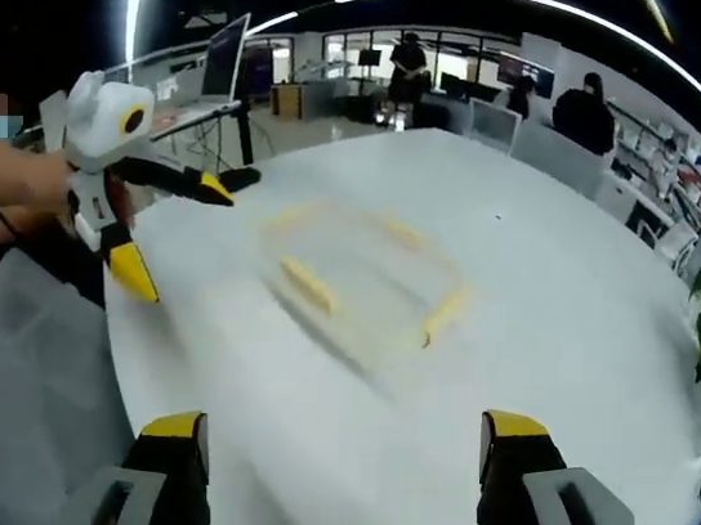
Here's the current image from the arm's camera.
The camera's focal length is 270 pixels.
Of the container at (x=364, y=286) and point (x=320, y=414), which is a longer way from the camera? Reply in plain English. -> The container at (x=364, y=286) is more distant.
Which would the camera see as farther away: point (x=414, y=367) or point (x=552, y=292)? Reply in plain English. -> I think point (x=552, y=292).
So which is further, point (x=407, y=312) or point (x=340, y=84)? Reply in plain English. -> Point (x=340, y=84), by depth.
